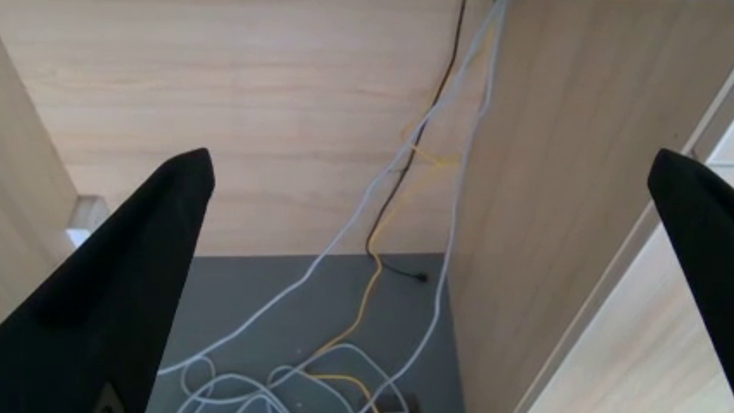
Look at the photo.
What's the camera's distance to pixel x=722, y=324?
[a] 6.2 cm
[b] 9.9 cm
[b]

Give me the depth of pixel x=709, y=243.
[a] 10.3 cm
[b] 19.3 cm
[a]

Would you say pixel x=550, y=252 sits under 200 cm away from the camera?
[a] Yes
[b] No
[a]

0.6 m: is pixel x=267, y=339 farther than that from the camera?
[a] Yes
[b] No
[a]

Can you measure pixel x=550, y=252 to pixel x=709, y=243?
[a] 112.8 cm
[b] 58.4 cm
[b]

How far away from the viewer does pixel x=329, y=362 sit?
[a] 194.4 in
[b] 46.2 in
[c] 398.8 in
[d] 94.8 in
[b]

